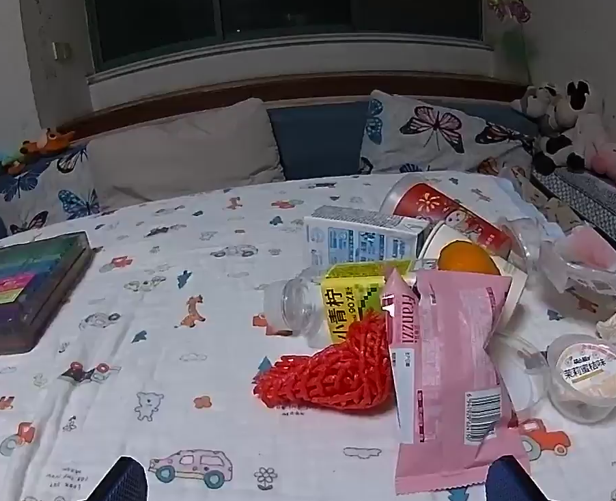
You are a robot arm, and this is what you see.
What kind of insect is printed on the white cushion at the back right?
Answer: Butterfly
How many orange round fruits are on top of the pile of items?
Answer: There is one orange round fruit.
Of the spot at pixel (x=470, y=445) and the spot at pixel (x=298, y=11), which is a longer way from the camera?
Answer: The spot at pixel (x=298, y=11)
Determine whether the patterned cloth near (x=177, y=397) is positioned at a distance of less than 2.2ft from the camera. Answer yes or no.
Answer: Yes
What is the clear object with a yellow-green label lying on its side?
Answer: A plastic bottle
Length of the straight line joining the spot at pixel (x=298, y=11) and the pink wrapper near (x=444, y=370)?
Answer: 7ft
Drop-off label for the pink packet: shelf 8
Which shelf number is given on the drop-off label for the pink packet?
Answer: Shelf 8
